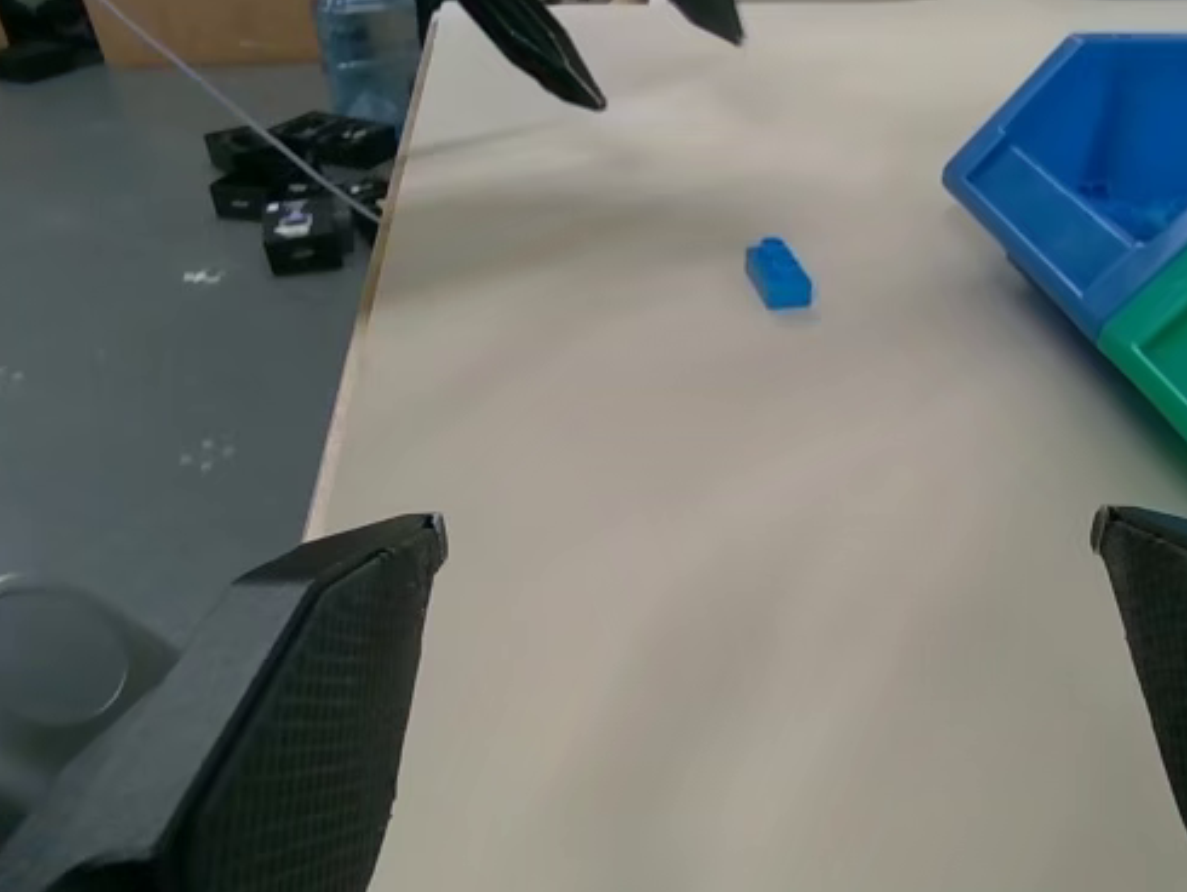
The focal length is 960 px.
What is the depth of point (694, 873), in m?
0.17
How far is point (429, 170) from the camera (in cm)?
41.6
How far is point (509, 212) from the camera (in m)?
0.39
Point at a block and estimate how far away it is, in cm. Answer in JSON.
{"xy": [778, 270], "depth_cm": 32.2}
